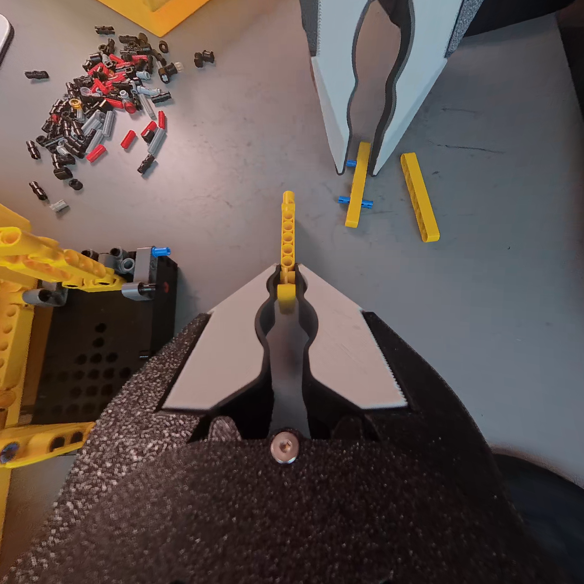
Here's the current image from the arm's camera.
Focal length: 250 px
Of the yellow holed beam at (288, 233) and the point at (249, 360), the camera is closer to the point at (249, 360).
Of the pair the point at (107, 290) and the point at (269, 97), the one farther out is the point at (269, 97).
From the look of it, the grey worktop at (474, 316) is 6.0 in from the camera.
In terms of distance to the camera, between the point at (151, 274) and the point at (569, 165) the larger belongs to the point at (569, 165).
Taking depth into account, the point at (269, 97) and the grey worktop at (474, 316) are 9.0 in apart.
In this image, the depth of the point at (562, 449) is roughly 5.2 in.
The point at (249, 360) and the yellow holed beam at (288, 233) are 3.4 in apart.
The distance from the camera to the point at (461, 270) comes out to 6.4 in.
